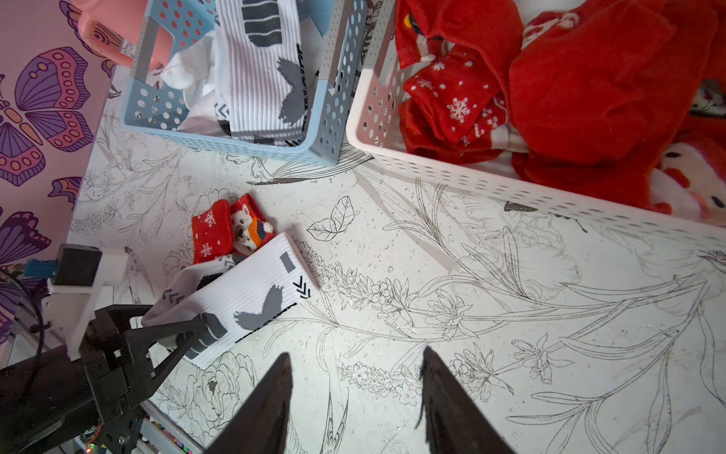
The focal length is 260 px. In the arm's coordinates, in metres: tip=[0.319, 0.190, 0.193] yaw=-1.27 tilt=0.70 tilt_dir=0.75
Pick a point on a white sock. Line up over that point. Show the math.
White sock: at (255, 291)
Where the gripper would land: (417, 303)
Error right in the image ≈ -0.188 m
Error up in the image ≈ 0.007 m
Image right, in the arm's axes = (cos(yaw), sin(yaw)) = (cos(-1.27), sin(-1.27)) = (0.296, -0.955)
Image up, in the arm's axes = (-sin(yaw), cos(yaw)) = (0.955, 0.296)
Move = error right × image right + error up × image up = -0.188 × (0.296, -0.955) + 0.007 × (0.955, 0.296) = (-0.049, 0.182) m
Goal = tip + move = (0.319, 0.190) + (-0.049, 0.182) = (0.270, 0.372) m
Distance to move = √((-0.049)² + 0.182²) = 0.188 m
Lined up before the move (within 0.02 m)? 0.188 ≥ 0.02, so no
